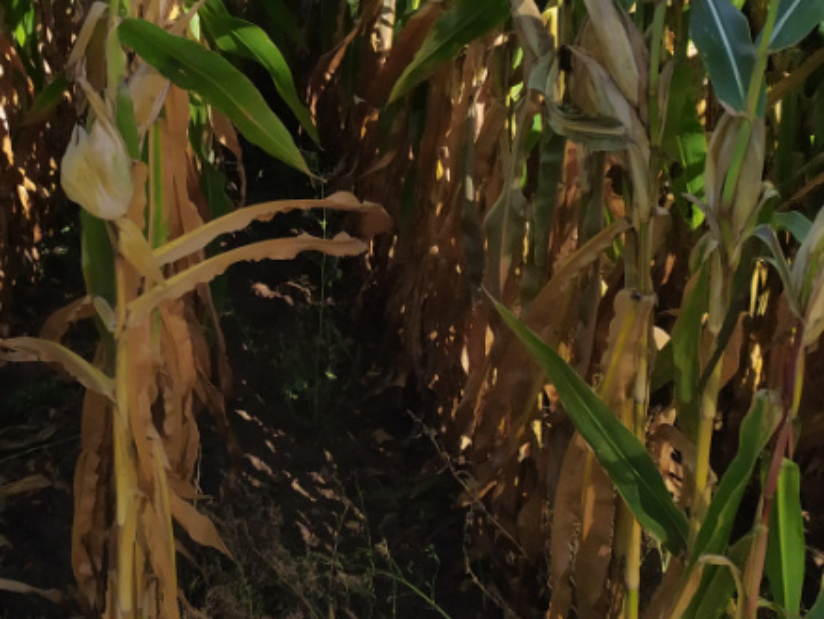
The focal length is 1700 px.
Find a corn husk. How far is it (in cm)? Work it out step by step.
Location: (98, 172)
Opposite edges: (93, 123), (110, 219)
Apparent size = √((110 - 93)² + (219 - 123)²) = 97 px
True size ≈ 13.1 cm
Distance from the camera = focal length × true size / apparent size = 1700 × 13.1 / 97 = 229.6 cm
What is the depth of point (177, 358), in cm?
261.9
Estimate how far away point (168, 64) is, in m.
2.38
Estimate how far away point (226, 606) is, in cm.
312.9
